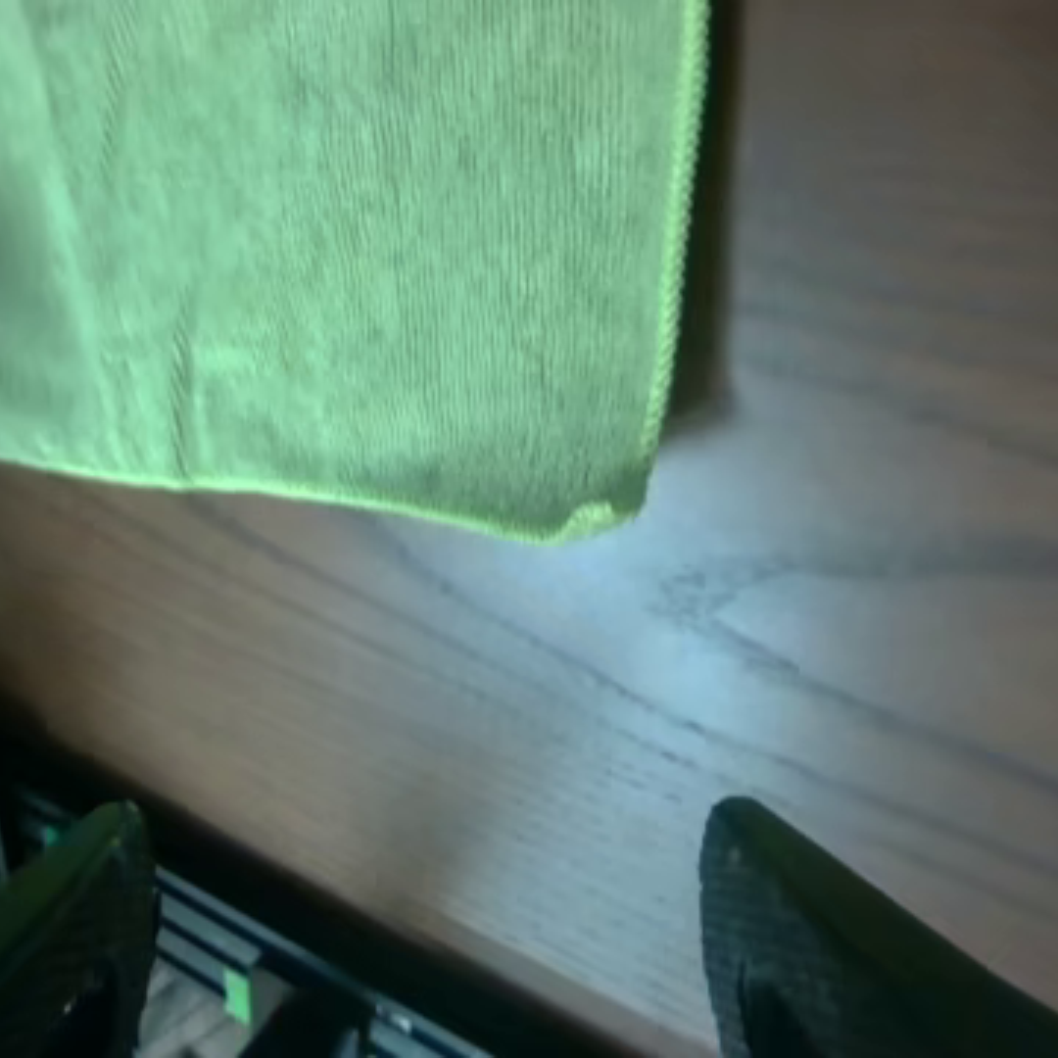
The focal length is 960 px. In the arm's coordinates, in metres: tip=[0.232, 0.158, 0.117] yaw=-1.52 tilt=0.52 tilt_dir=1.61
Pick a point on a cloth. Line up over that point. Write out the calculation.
Cloth: at (263, 236)
Spot straight below the gripper: (734, 467)
Error right in the picture ≈ -0.121 m
Error up in the picture ≈ 0.038 m
Picture right, in the arm's axes = (cos(yaw), sin(yaw)) = (cos(-1.52), sin(-1.52)) = (0.051, -0.999)
Picture up, in the arm's axes = (-sin(yaw), cos(yaw)) = (0.999, 0.051)
Move = error right × picture right + error up × picture up = -0.121 × (0.051, -0.999) + 0.038 × (0.999, 0.051) = (0.032, 0.123) m
Goal = tip + move = (0.232, 0.158) + (0.032, 0.123) = (0.264, 0.281) m
Distance to move = √(0.032² + 0.123²) = 0.127 m
Already lined up (within 0.02 m)? 0.127 ≥ 0.02, so no
